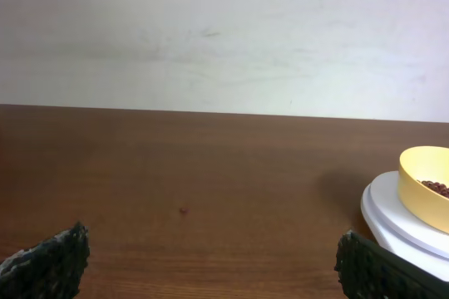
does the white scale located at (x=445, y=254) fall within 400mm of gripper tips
Yes
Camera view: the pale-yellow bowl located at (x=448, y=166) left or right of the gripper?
Right, I think.
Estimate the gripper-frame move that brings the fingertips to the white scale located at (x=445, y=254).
It's 22.5cm right, 13.6cm down and 12.1cm forward in the gripper's frame.
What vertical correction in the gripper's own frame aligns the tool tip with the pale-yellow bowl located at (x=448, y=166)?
Shift 9.0cm down.
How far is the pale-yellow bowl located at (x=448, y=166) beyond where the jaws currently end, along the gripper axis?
Still 21.5cm.
